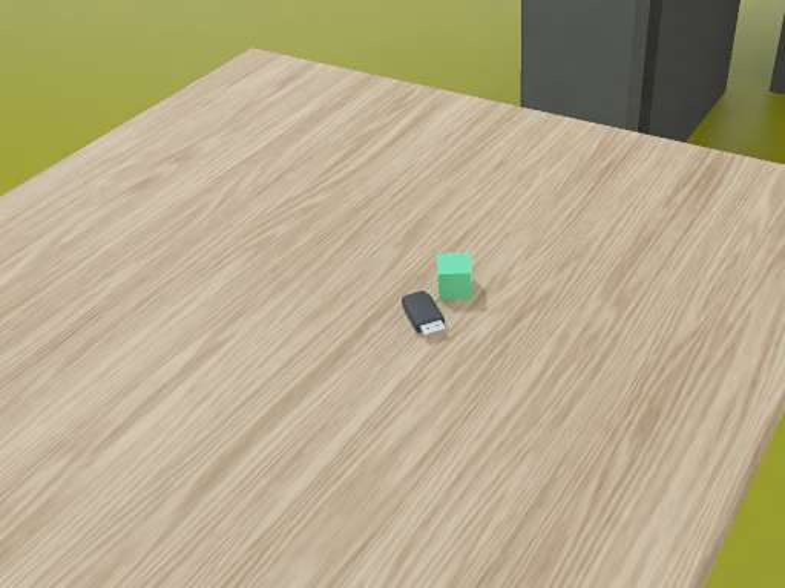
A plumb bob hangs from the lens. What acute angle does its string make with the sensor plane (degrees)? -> 39
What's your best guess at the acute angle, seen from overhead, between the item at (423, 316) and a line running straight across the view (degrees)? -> 71
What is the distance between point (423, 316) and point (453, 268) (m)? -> 0.04
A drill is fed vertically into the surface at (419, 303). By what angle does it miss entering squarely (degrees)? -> 1
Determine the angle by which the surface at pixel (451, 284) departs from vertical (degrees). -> 0
